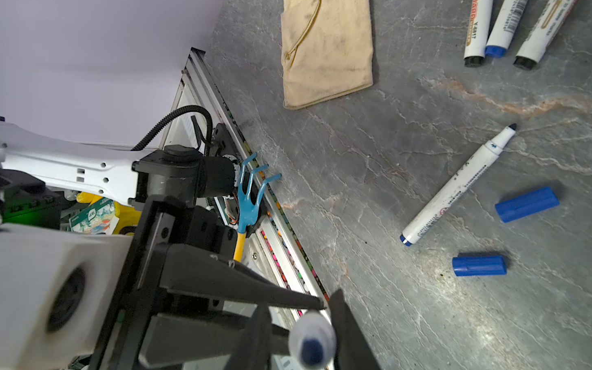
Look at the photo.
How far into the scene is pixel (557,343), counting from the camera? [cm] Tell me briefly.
Pixel (557,343) has a depth from the camera of 19.0 cm.
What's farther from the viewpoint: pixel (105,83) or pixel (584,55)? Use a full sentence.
Of pixel (105,83) and pixel (584,55), the one with the larger depth is pixel (105,83).
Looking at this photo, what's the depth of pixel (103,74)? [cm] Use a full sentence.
As far as I can tell, pixel (103,74) is 55.4 cm from the camera.
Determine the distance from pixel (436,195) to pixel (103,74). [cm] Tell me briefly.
distance from pixel (436,195) to pixel (103,74) is roughly 64.6 cm
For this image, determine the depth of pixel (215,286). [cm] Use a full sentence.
As far as I can tell, pixel (215,286) is 14.4 cm from the camera.
